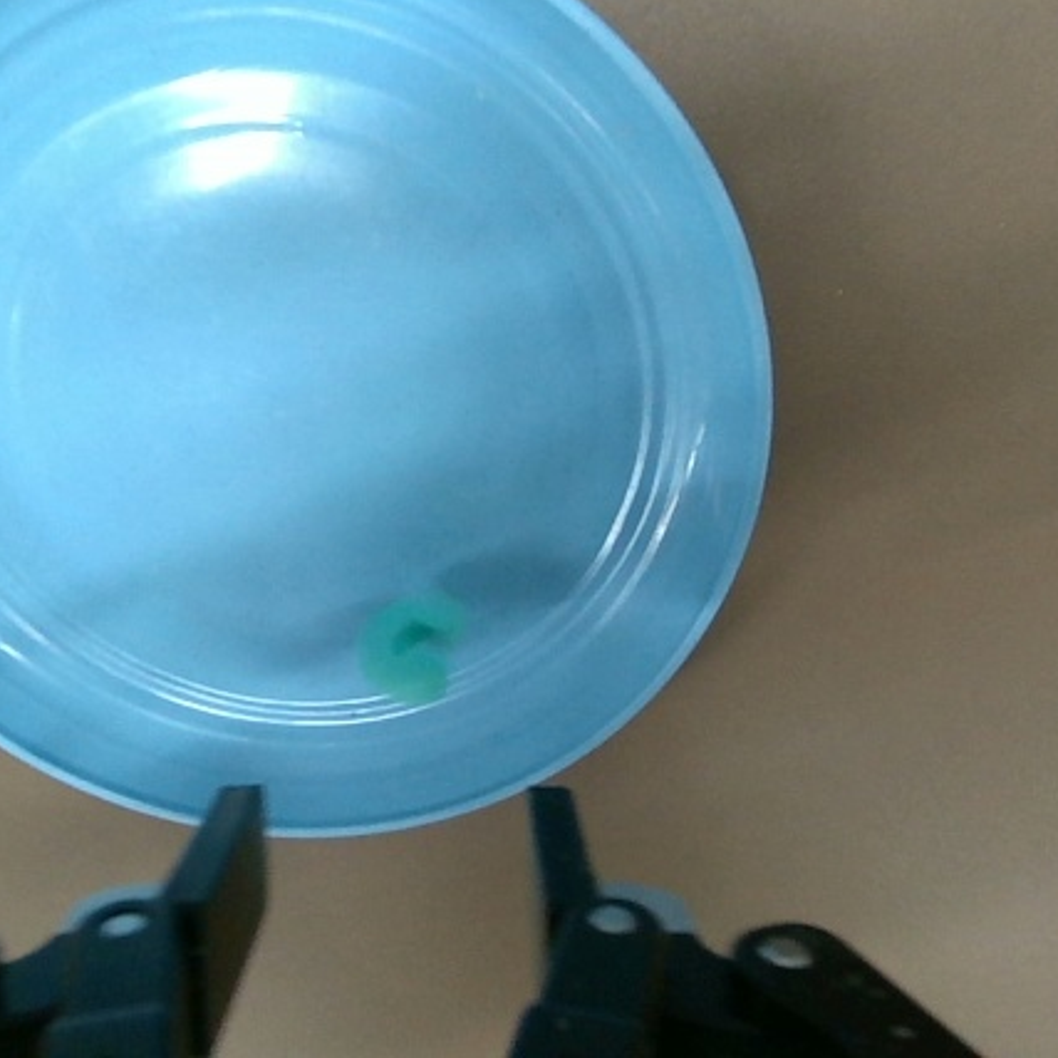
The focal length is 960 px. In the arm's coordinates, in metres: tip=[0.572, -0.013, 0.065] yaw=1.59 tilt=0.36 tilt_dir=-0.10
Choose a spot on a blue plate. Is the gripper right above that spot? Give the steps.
Blue plate: at (256, 328)
Where the gripper would land: (420, 624)
Offset right in the image ~ -0.032 m
Offset up in the image ~ 0.070 m
Image right, in the arm's axes = (cos(yaw), sin(yaw)) = (cos(1.59), sin(1.59)) = (-0.019, 1.000)
Image up, in the arm's axes = (-sin(yaw), cos(yaw)) = (-1.000, -0.019)
Move = offset right * image right + offset up * image up = -0.032 * (-0.019, 1.000) + 0.070 * (-1.000, -0.019) = (-0.069, -0.033) m
Goal = tip + move = (0.572, -0.013) + (-0.069, -0.033) = (0.503, -0.046) m
Length of the move = sqrt((-0.069)**2 + (-0.033)**2) = 0.076 m
Lined up (within 0.02 m)? 0.076 >= 0.02, so no
